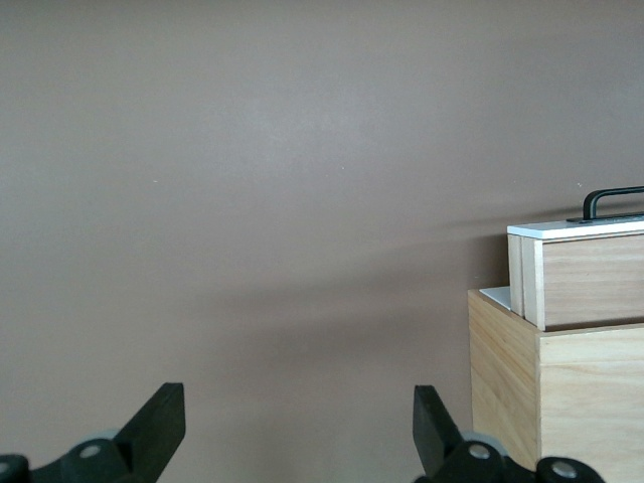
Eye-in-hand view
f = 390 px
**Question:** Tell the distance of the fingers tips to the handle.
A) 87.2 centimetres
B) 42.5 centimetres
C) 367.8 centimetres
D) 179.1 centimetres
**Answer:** B

